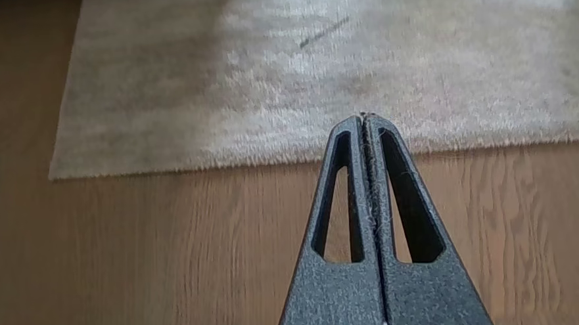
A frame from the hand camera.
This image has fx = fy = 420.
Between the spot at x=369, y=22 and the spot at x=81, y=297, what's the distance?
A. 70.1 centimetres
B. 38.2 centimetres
A. 70.1 centimetres
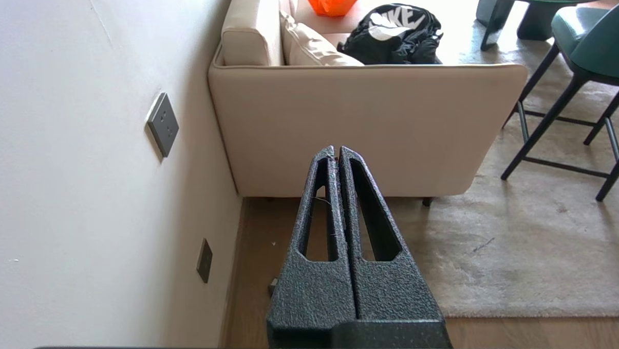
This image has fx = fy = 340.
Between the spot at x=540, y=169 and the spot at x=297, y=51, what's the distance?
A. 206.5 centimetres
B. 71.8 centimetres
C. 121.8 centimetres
C. 121.8 centimetres
